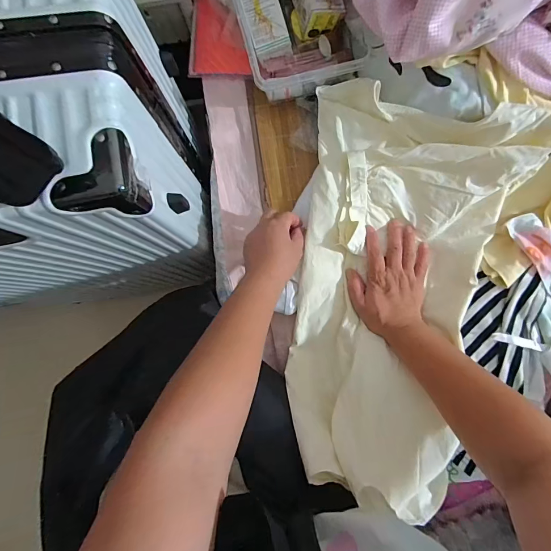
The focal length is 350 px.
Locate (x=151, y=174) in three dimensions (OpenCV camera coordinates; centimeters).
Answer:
(-11.7, -10.0, 35.0)

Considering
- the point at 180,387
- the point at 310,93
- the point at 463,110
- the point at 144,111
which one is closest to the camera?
the point at 180,387

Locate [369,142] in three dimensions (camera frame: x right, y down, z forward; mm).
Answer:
(134, -187, 464)

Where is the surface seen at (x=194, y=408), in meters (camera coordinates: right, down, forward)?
(-0.061, 0.104, 0.290)

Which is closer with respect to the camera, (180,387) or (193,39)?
(180,387)

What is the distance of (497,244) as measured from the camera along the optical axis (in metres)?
0.439

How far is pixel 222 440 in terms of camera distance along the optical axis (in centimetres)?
29.5

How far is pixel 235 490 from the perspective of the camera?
0.381 m

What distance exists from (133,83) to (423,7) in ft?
0.963

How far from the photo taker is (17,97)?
0.967ft

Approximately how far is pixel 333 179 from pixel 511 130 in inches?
8.76

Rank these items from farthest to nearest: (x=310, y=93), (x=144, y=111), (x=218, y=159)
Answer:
(x=218, y=159) > (x=310, y=93) > (x=144, y=111)

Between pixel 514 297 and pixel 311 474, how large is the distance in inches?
12.93

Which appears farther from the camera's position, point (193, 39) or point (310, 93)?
point (193, 39)

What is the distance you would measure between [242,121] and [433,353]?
43.8 centimetres

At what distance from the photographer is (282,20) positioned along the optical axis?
447mm

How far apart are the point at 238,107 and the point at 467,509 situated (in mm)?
676

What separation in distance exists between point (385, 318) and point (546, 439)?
204 mm

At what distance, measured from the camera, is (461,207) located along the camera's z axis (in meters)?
0.435

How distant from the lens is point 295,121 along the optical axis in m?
0.528

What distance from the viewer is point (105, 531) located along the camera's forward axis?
230mm

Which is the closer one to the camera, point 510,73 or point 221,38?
point 510,73

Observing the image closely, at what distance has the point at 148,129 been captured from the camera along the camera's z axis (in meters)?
0.354
